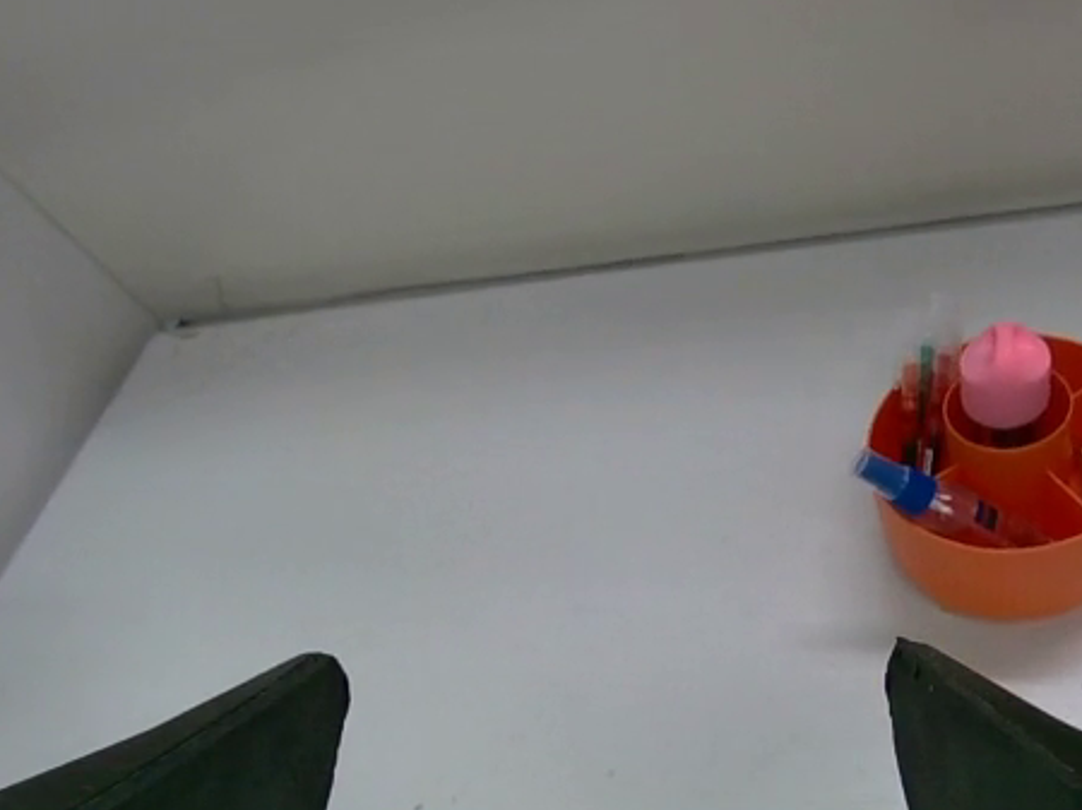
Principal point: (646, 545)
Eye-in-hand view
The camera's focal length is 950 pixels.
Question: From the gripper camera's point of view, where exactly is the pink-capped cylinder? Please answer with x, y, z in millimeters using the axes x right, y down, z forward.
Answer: (171, -82, 451)

